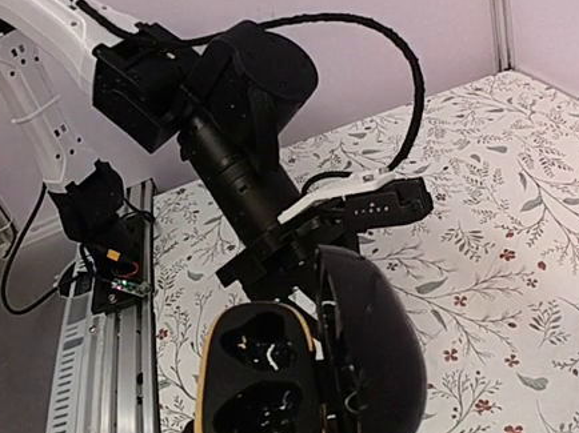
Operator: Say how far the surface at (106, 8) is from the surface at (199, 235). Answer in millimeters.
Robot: 346 mm
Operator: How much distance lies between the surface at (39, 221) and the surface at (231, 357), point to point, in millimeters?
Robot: 805 mm
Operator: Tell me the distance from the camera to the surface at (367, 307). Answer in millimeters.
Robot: 86 mm
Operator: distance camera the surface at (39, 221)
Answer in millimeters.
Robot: 750 mm
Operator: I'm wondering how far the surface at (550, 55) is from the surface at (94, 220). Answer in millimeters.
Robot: 779 mm
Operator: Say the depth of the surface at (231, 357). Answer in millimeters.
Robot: 82 mm
